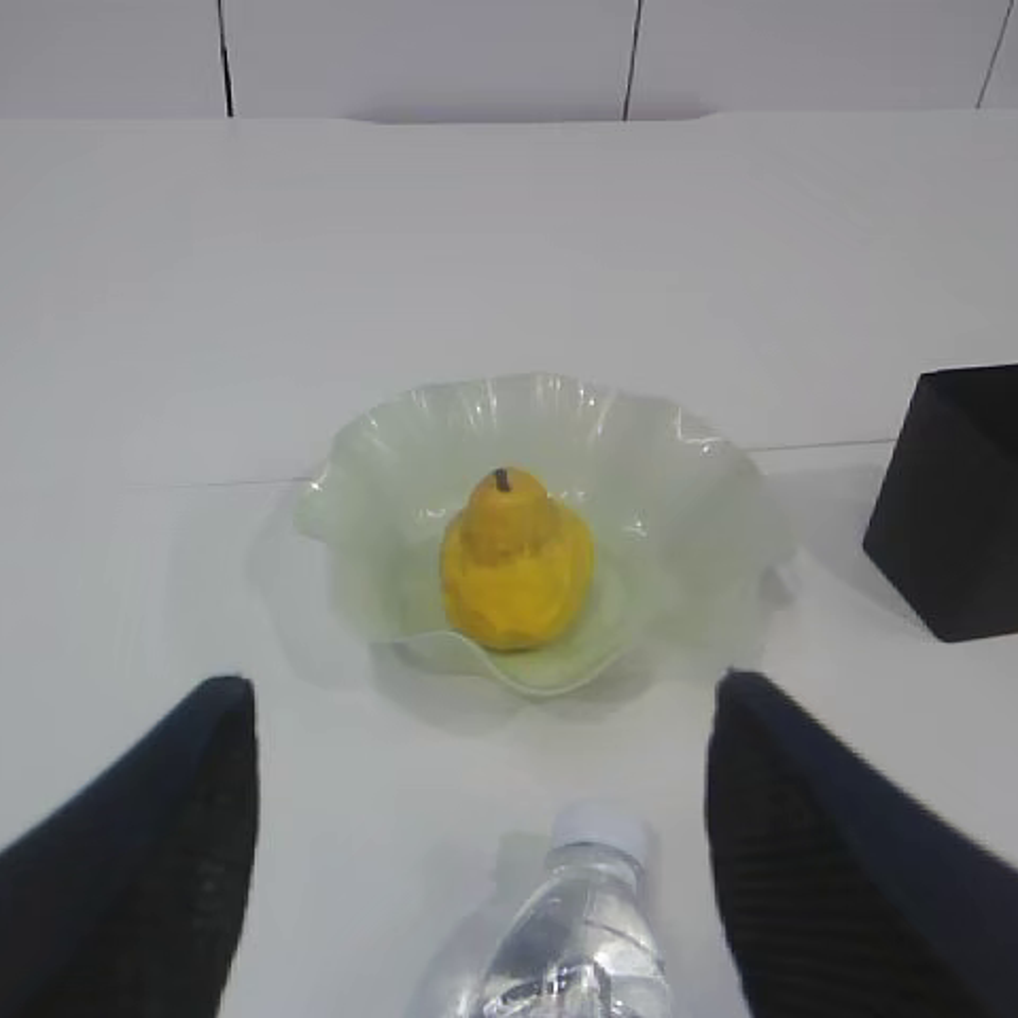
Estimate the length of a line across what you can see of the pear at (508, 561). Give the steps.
Real span ≈ 6.9 cm
Opposite edges: (450, 522), (581, 612)
Span in the image = sqrt((581 - 450)^2 + (612 - 522)^2) = 159 px
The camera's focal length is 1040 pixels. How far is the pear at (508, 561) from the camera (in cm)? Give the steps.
Distance from the camera = focal length * real span / span in the image = 1040 * 6.9 / 159 = 45.1 cm
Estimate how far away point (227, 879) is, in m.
0.11
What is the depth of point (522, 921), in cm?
32.6
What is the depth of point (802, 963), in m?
0.09
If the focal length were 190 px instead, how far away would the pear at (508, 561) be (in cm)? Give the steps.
Distance from the camera = focal length * real span / span in the image = 190 * 6.9 / 159 = 8.2 cm
